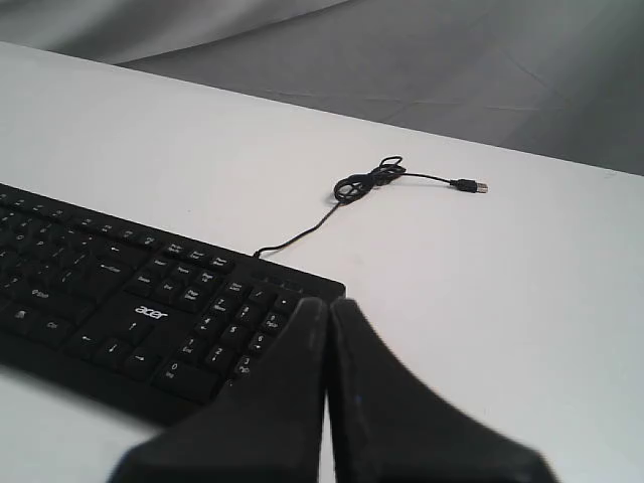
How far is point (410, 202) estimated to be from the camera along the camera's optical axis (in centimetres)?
50.9

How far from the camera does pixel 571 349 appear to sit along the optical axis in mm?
364

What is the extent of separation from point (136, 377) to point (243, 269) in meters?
0.109

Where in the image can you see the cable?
(366, 182)

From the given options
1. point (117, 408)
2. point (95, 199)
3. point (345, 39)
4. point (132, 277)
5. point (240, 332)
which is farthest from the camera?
point (345, 39)

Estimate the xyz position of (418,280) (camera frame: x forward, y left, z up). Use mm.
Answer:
(411, -80, -48)

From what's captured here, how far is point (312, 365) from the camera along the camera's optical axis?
0.084 m

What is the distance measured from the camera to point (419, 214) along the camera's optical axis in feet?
1.618

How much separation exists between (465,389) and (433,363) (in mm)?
26

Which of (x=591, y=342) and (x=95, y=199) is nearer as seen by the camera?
(x=591, y=342)

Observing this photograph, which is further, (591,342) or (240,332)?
(591,342)

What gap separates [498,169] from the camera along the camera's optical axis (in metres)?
0.586

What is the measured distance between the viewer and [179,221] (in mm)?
452

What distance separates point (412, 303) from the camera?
1.272 feet

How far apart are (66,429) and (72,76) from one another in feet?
1.925

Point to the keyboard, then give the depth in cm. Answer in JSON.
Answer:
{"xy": [141, 301], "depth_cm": 33.5}

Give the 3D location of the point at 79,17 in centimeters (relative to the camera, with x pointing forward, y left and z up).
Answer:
(120.2, 57.9, 49.1)

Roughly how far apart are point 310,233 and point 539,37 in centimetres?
72.3

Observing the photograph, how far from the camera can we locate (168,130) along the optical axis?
605mm
